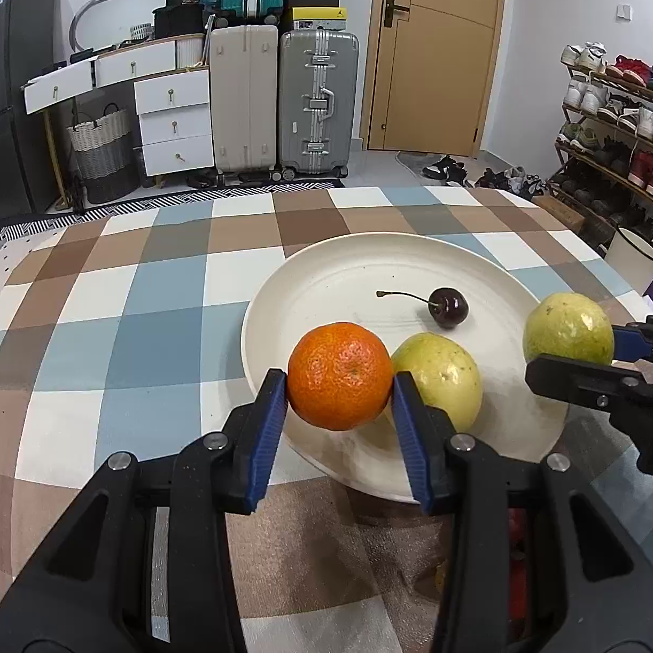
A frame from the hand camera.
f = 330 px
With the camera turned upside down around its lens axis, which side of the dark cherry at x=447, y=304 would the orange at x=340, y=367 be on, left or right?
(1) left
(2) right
2
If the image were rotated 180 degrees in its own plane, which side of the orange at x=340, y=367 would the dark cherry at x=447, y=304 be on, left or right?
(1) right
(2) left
2
